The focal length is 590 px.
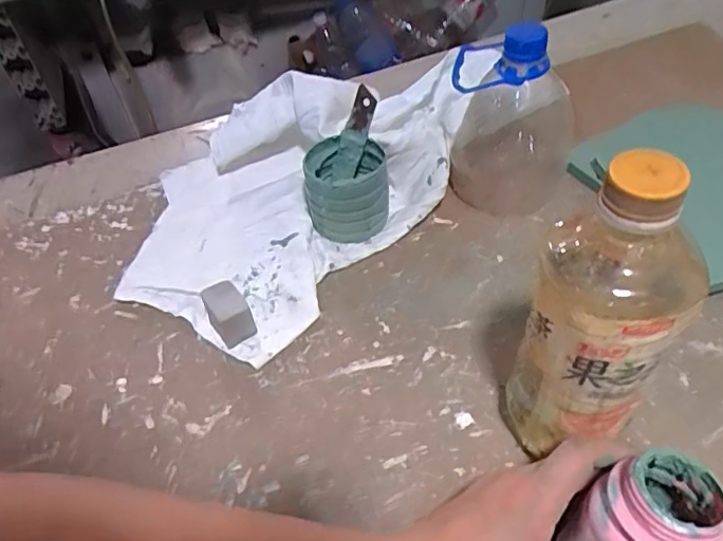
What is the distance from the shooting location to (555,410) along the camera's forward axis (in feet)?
1.037

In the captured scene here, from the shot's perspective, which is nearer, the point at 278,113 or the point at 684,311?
the point at 684,311

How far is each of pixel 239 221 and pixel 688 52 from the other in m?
0.476

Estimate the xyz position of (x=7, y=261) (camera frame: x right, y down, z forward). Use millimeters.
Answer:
(-311, -8, 518)

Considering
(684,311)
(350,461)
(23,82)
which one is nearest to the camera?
(684,311)

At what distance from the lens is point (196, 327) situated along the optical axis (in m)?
0.441

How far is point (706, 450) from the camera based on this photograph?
0.361 m

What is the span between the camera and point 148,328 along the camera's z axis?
451mm

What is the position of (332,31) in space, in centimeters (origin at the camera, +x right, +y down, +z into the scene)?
(-6.7, -55.2, 135.9)

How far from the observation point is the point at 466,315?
1.423 feet

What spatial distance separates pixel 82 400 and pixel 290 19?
1.319 m

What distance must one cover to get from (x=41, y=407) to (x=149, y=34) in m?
1.280

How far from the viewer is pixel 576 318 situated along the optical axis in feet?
0.821

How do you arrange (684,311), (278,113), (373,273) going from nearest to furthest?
(684,311)
(373,273)
(278,113)

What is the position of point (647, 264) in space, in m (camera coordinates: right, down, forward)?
(0.119, -0.002, 0.245)

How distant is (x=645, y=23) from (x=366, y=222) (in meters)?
0.469

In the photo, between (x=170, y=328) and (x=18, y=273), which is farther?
(x=18, y=273)

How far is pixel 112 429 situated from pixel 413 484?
0.207m

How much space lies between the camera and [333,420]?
39.0 centimetres

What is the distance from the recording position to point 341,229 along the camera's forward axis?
474mm

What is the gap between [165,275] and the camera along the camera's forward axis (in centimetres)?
47.0

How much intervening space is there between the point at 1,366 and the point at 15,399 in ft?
0.144

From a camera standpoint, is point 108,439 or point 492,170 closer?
point 108,439
